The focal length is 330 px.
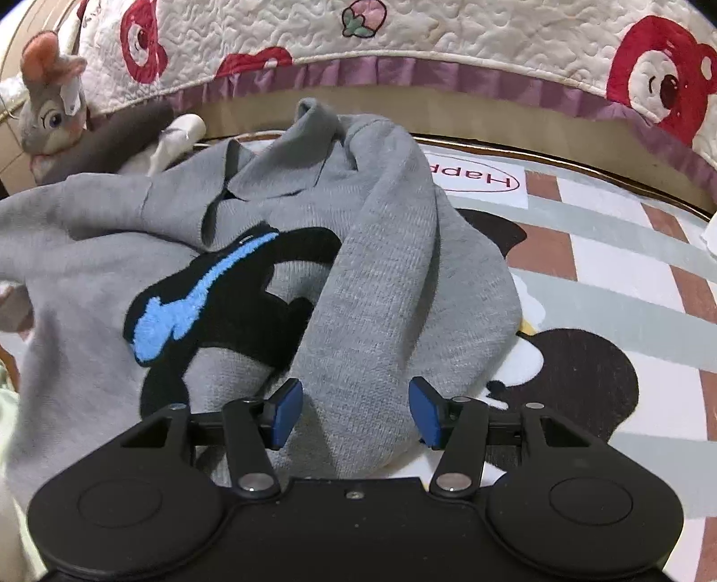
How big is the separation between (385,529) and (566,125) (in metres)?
0.495

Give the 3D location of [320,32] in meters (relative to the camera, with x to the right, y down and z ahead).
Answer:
(-0.057, -0.388, 0.387)

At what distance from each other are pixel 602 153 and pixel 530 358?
361mm

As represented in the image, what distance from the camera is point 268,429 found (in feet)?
0.281

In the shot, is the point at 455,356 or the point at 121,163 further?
the point at 121,163

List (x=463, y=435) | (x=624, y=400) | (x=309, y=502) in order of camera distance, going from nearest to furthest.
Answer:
(x=309, y=502), (x=463, y=435), (x=624, y=400)

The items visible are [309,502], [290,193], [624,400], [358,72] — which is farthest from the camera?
[358,72]

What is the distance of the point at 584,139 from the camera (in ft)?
1.155

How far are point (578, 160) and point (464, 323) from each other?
376 mm

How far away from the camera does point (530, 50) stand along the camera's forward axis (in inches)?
11.88

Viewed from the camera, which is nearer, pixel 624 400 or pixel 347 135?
pixel 624 400

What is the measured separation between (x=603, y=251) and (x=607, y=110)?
0.219 meters

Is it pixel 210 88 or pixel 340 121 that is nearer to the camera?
pixel 340 121

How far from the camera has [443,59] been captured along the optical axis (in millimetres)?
361

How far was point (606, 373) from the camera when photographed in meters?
0.189

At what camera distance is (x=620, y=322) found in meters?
0.215

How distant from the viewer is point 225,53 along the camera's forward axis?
449 millimetres

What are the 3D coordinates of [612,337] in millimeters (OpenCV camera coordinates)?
(201, 33, 208)

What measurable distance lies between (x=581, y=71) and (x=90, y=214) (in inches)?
25.51

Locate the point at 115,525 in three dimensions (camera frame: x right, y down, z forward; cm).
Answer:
(-4.1, 3.8, 3.4)

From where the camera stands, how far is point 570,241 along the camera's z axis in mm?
280

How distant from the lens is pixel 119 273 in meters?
0.287

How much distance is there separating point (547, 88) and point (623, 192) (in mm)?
172
